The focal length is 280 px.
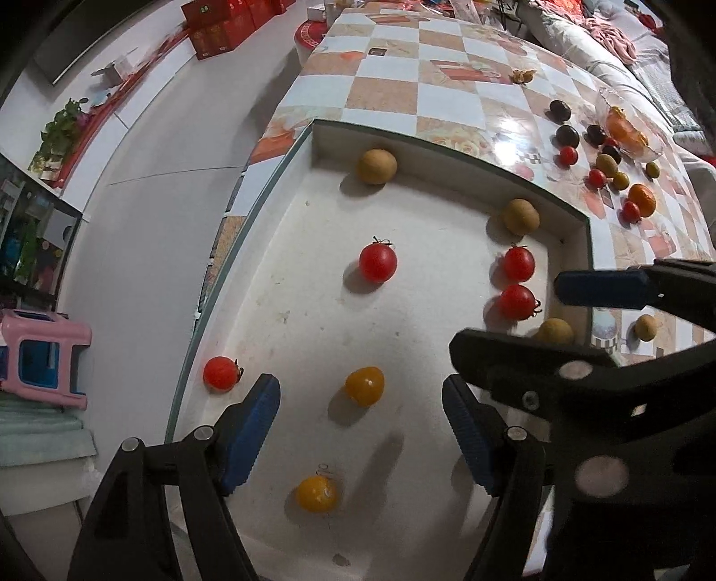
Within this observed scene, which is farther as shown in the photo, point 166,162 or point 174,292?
point 166,162

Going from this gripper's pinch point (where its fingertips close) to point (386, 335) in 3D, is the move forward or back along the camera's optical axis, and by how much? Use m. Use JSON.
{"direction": "forward", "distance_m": 0.026}

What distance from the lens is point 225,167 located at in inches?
34.32

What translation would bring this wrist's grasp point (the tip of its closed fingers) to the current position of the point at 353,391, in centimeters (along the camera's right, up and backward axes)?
(-0.4, -0.9, -0.4)

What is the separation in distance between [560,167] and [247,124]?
1184mm

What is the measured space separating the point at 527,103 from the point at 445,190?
20.5 cm

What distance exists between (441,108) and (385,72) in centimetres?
8.4

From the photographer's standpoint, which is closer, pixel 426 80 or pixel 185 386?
pixel 185 386

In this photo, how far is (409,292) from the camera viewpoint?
16.2cm

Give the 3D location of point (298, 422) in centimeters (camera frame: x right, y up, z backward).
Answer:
(-3.6, -6.7, -14.5)

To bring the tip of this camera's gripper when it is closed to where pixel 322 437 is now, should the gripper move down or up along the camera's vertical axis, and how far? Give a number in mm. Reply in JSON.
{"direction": "down", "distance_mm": 40}

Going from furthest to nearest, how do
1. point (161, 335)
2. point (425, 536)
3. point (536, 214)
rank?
point (161, 335) > point (536, 214) > point (425, 536)

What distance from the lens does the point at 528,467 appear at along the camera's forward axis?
5.5 centimetres

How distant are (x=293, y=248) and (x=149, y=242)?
1028 mm

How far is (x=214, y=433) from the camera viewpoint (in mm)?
71

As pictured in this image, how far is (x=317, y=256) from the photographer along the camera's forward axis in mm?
170

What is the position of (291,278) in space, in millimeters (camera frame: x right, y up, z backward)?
(-43, 16, -167)

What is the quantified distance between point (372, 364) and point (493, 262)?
10.4 cm

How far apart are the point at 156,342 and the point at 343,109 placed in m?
0.915

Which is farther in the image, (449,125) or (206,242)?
(206,242)

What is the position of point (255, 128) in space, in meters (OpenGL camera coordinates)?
(-0.434, 0.729, -0.912)

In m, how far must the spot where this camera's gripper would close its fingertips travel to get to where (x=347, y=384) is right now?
0.011

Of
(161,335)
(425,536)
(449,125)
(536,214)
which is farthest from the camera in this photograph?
(161,335)

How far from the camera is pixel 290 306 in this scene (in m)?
0.162

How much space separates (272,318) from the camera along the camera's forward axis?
6.33 inches

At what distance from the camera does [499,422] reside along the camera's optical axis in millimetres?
76

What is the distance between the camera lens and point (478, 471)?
69mm
